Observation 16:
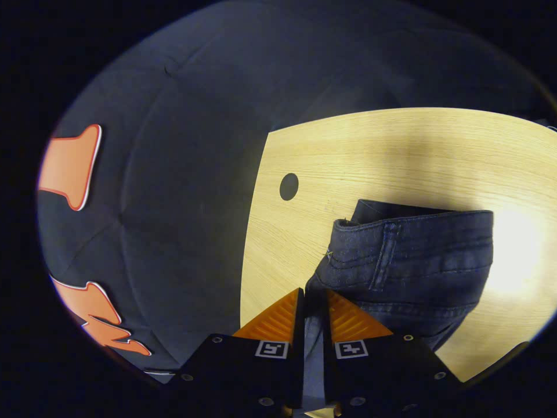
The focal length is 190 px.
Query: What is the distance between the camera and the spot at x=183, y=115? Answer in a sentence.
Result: The z-distance from the camera to the spot at x=183, y=115 is 28.6cm.
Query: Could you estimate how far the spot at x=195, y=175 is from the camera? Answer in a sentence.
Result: The distance from the camera to the spot at x=195, y=175 is 34.6cm.
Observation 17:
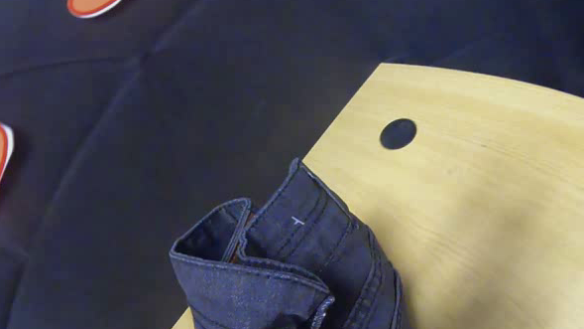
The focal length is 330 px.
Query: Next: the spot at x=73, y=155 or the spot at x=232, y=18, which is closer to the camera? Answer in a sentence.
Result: In the depth comparison of the spot at x=73, y=155 and the spot at x=232, y=18, the closer one is the spot at x=73, y=155.
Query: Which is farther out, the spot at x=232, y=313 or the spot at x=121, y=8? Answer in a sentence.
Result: In this photo, of the spot at x=232, y=313 and the spot at x=121, y=8, the more distant one is the spot at x=121, y=8.
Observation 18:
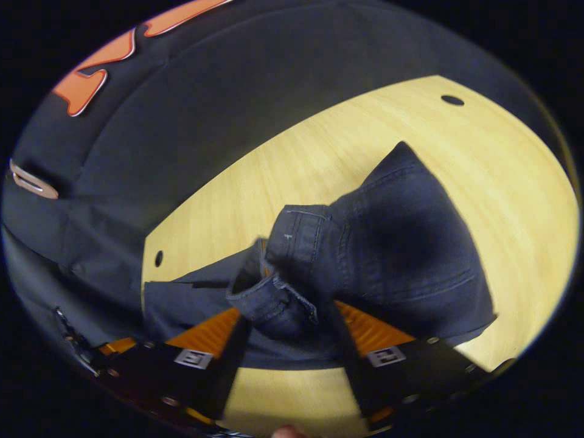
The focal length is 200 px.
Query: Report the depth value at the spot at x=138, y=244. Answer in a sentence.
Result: The spot at x=138, y=244 sits 52.7cm from the camera.
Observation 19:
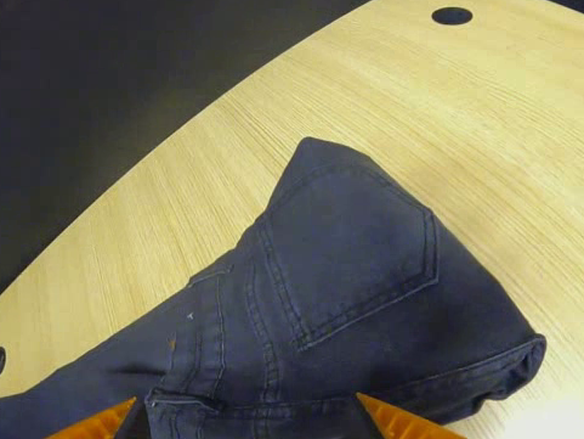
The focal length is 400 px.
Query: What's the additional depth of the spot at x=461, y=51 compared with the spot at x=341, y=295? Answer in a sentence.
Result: The spot at x=461, y=51 sits deeper in the scene than the spot at x=341, y=295, by 15.7cm.
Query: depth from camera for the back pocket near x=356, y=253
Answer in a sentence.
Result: Seen from the camera, the back pocket near x=356, y=253 lies at a depth of 22.6cm.
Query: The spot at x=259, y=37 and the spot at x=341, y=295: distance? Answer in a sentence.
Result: In the real scene, the spot at x=259, y=37 and the spot at x=341, y=295 are separated by 40.7cm, point to point.
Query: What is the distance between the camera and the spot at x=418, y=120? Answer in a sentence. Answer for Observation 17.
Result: The spot at x=418, y=120 appears at a camera distance of 39.8cm.
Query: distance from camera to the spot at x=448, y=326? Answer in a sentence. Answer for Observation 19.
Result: The range from the camera to the spot at x=448, y=326 is 18.8cm.
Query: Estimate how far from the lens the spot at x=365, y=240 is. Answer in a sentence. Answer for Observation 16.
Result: The distance from the camera to the spot at x=365, y=240 comes out to 13.2cm.
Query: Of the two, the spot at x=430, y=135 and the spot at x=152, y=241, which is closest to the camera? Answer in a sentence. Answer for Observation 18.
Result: Of the spot at x=430, y=135 and the spot at x=152, y=241, the camera is closer to the spot at x=430, y=135.
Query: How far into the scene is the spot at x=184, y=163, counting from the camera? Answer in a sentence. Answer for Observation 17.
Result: The camera sees the spot at x=184, y=163 at a depth of 40.4cm.
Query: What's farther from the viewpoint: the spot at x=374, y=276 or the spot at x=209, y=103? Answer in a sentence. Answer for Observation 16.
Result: From the camera's viewpoint, the farther of the spot at x=374, y=276 and the spot at x=209, y=103 is the spot at x=209, y=103.
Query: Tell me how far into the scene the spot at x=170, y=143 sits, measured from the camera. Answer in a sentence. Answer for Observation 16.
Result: In camera coordinates, the spot at x=170, y=143 has a depth of 29.1cm.
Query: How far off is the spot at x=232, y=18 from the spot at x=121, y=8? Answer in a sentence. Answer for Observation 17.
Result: The segment joining the spot at x=121, y=8 and the spot at x=232, y=18 has a length of 13.7cm.
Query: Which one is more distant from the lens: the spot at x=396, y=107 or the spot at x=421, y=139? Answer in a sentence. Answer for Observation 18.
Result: Between the spot at x=396, y=107 and the spot at x=421, y=139, the one lying at greater depth is the spot at x=396, y=107.
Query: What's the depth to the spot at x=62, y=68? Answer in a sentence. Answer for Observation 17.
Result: The estimated depth of the spot at x=62, y=68 from the camera is 27.6cm.
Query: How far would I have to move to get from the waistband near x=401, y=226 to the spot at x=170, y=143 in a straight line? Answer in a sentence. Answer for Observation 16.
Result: The actual distance between the waistband near x=401, y=226 and the spot at x=170, y=143 is close to 38.4cm.
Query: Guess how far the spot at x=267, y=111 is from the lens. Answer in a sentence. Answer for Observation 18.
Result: The distance from the camera to the spot at x=267, y=111 comes out to 32.3cm.
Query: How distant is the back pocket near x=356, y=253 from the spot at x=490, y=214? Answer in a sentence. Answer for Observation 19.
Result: The estimated distance from the back pocket near x=356, y=253 to the spot at x=490, y=214 is 12.5cm.
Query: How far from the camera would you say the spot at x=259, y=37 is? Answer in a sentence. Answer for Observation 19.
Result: The camera is separated from the spot at x=259, y=37 by 45.9cm.
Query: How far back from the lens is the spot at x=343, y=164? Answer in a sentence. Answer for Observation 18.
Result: In camera coordinates, the spot at x=343, y=164 has a depth of 28.3cm.
